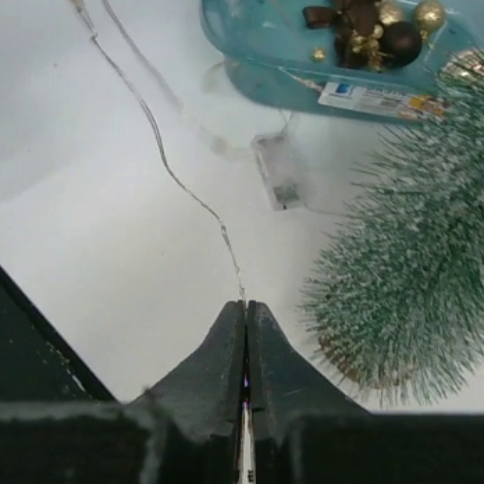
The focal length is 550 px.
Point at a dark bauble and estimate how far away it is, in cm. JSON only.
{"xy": [401, 41], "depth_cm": 57.8}
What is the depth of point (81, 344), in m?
0.43
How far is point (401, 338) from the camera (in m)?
0.35
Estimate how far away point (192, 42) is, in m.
0.58
